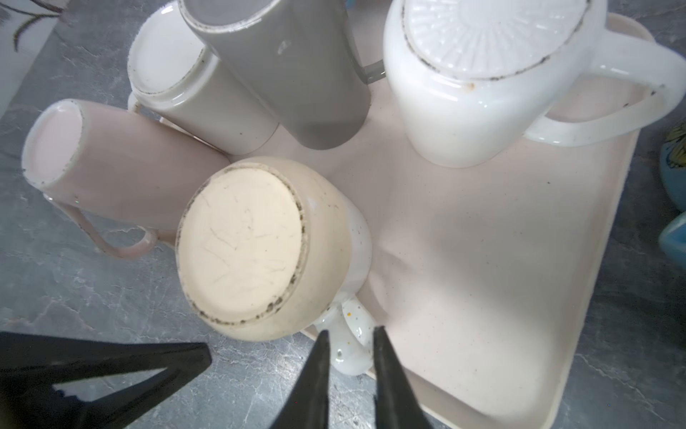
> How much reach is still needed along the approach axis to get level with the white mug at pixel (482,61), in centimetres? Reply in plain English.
Along the tool axis, the white mug at pixel (482,61) sits beyond the tool tip by 5.2 cm.
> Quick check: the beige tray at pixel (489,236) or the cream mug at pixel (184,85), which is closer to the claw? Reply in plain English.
Of the cream mug at pixel (184,85) and the beige tray, the fingertips are closer to the beige tray.
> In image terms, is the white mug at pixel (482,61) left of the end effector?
No.
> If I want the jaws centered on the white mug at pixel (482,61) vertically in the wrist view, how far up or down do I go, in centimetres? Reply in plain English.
Measured in the wrist cam image, the white mug at pixel (482,61)'s vertical distance from the end effector's aim line is 9.2 cm up.
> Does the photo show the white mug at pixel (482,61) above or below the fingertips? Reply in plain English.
The white mug at pixel (482,61) appears above the fingertips in the photo.
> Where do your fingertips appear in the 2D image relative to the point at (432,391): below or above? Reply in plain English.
The fingertips appear above the point at (432,391) in the 2D image.
